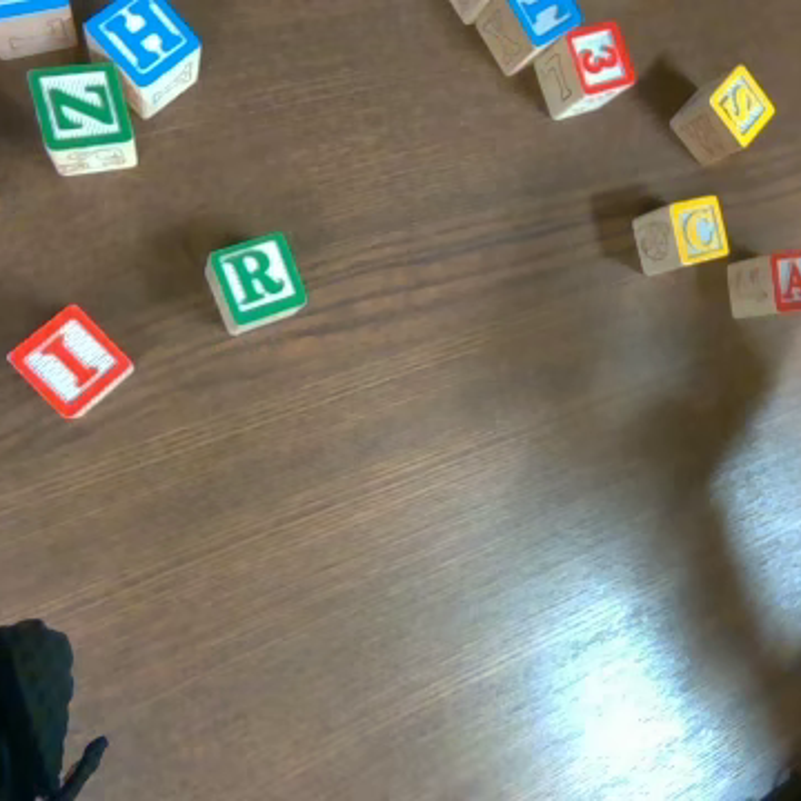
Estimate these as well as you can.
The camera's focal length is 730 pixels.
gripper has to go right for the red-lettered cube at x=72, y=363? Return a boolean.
false

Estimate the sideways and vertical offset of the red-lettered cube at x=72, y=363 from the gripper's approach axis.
126 millimeters left, 29 millimeters down

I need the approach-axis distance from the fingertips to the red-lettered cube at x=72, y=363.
165 millimeters

